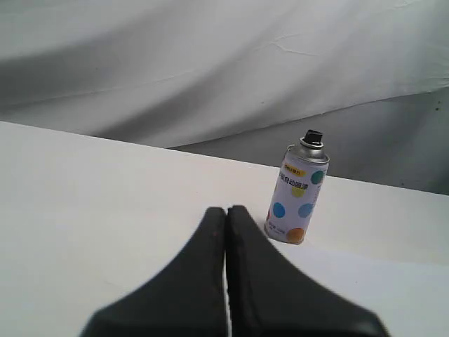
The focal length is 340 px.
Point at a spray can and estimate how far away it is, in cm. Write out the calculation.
Position in the image: (298, 199)
Opposite edges: (277, 179), (318, 193)
Size in pixels = √((318 - 277)² + (193 - 179)²) = 43 px
Real size ≈ 5.8 cm
Distance from the camera = focal length × real size / size in pixels = 340 × 5.8 / 43 = 45.9 cm
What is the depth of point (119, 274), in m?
0.386
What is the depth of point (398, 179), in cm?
112.1
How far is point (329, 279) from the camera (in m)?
0.436
